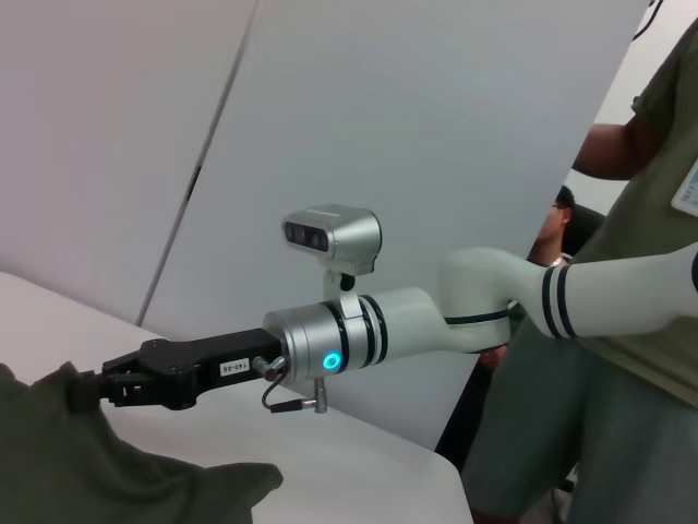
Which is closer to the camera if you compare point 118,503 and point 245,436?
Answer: Point 118,503.
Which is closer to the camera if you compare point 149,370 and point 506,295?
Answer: Point 149,370.
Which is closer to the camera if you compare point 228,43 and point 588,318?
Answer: Point 588,318.
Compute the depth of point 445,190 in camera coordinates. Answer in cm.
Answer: 74.1 centimeters.
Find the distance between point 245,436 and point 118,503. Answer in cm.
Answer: 18.3 centimeters.
